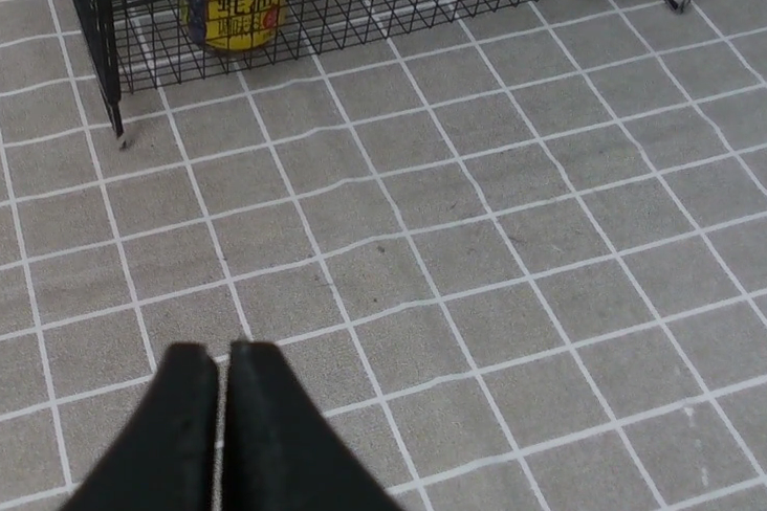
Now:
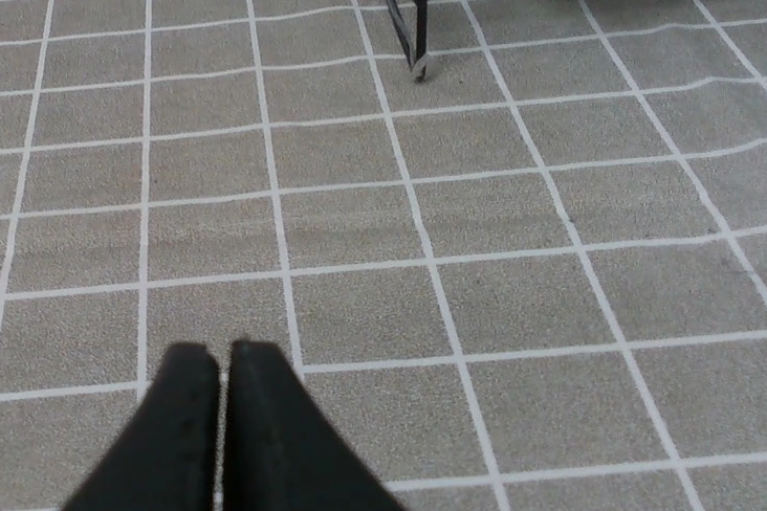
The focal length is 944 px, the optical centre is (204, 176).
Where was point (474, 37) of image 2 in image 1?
[160, 102]
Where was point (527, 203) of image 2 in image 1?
[197, 248]
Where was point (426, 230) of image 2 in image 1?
[132, 279]
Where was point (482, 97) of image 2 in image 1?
[167, 159]
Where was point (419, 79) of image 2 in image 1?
[123, 146]
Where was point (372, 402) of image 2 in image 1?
[102, 417]
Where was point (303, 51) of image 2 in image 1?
[34, 126]
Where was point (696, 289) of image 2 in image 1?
[298, 301]
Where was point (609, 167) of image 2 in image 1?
[249, 211]
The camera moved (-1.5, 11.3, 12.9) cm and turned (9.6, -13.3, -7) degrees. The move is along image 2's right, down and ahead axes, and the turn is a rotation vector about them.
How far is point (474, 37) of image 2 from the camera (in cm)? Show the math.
In image 1: (160, 102)
Lens distortion: small
With the camera's turn undone = (160, 102) rotated by (-9.6, 13.3, 7) degrees = (381, 270)
Parallax in y = 270 - 37 = 233 px
Pixels from centre = 270 - 176 = 94 px
Depth = (focal length * move down - pixels from centre * move ahead) / parallax = (944 * 11.3 - 94 * 12.9) / 233 = (10667.2 - 1212.6) / 233 = 9454.6 / 233 = 40.6 cm
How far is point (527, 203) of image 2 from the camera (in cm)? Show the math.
In image 1: (197, 248)
Lens distortion: small
With the camera's turn undone = (197, 248) rotated by (-9.6, 13.3, 7) degrees = (403, 427)
Parallax in y = 427 - 203 = 224 px
Pixels from centre = 427 - 176 = 251 px
Depth = (focal length * move down - pixels from centre * move ahead) / parallax = (944 * 11.3 - 251 * 12.9) / 224 = (10667.2 - 3237.9) / 224 = 7429.3 / 224 = 33.2 cm
